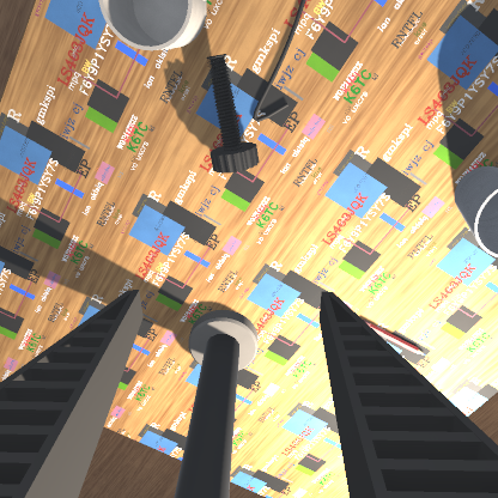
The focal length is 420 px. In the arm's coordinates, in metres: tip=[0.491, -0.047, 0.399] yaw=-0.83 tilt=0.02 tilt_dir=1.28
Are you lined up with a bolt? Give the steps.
Bolt: at (232, 147)
Where the gripper would land: (254, 123)
Gap right in the image ≈ -0.021 m
Gap up in the image ≈ -0.017 m
Image right, in the arm's axes = (cos(yaw), sin(yaw)) = (cos(-0.83), sin(-0.83)) = (0.675, -0.738)
Image up, in the arm's axes = (-sin(yaw), cos(yaw)) = (0.738, 0.675)
Move = gap right · image right + gap up · image up = -0.021 · (0.675, -0.738) + (-0.017) · (0.738, 0.675) = (-0.027, 0.004) m
New position = tip + move = (0.491, -0.047) + (-0.027, 0.004) = (0.464, -0.043) m
Distance to move = √((-0.027)² + 0.004²) = 0.027 m
Lined up (within 0.02 m)? 0.027 ≥ 0.02, so no
